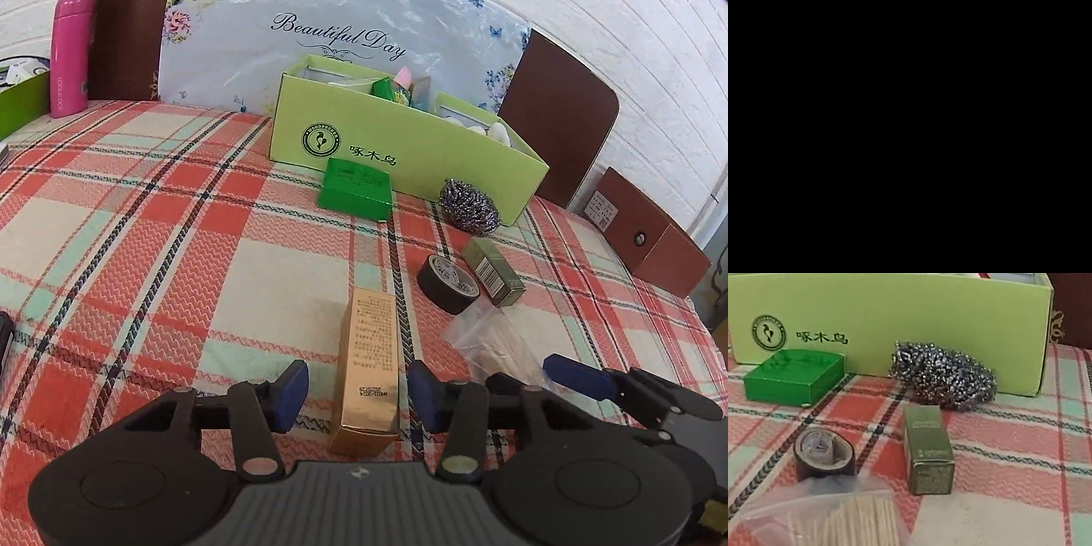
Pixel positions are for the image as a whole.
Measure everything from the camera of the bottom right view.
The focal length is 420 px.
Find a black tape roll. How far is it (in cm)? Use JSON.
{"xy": [824, 454], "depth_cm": 22.0}
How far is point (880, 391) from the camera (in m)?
0.318
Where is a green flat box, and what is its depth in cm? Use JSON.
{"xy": [793, 376], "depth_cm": 30.4}
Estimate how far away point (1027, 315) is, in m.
0.262
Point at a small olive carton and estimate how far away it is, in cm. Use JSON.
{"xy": [928, 451], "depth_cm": 21.5}
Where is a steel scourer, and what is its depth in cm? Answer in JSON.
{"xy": [942, 372], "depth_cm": 27.2}
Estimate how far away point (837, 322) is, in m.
0.321
